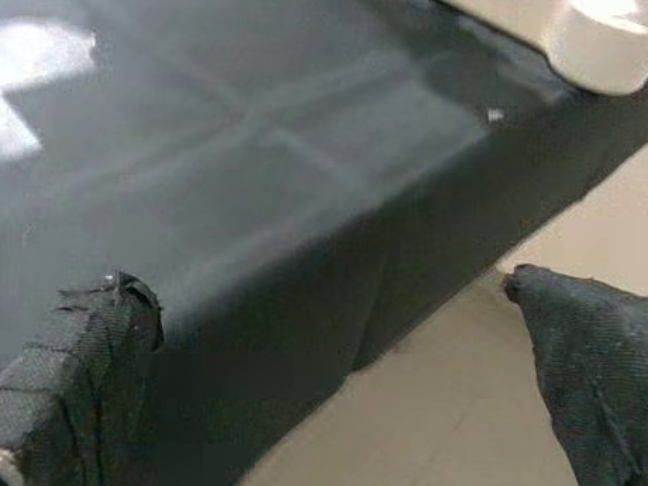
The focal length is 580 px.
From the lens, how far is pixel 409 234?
0.806 ft

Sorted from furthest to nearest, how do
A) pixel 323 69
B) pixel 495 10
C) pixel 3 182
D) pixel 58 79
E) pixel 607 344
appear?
1. pixel 495 10
2. pixel 323 69
3. pixel 58 79
4. pixel 3 182
5. pixel 607 344

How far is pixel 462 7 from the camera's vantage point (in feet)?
1.168

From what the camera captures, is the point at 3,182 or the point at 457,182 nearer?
the point at 3,182

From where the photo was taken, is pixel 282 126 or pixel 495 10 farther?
pixel 495 10

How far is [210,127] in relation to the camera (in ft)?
0.739

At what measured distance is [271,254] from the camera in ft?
0.618

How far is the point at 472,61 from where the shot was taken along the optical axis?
31.4 centimetres

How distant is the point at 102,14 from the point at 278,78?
0.093 m

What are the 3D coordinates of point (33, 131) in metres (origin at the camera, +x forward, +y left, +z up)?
(0.202, 0.108, 0.041)

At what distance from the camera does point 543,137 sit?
0.314 metres

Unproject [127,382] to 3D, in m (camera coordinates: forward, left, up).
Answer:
(0.084, 0.030, -0.021)

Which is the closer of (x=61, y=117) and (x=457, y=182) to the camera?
(x=61, y=117)

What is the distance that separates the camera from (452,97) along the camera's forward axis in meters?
0.283

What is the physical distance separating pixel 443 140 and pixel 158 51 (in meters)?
0.136

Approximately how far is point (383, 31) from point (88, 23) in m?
0.156

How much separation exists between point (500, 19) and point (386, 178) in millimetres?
184

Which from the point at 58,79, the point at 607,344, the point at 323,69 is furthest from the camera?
the point at 323,69

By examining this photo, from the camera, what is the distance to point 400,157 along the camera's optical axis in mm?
239

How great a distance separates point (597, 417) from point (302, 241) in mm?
128

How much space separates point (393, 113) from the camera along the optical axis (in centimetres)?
26.1

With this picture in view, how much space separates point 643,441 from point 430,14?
0.316 metres

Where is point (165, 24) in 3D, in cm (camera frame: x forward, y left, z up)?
(27.3, 7.9, 10.8)
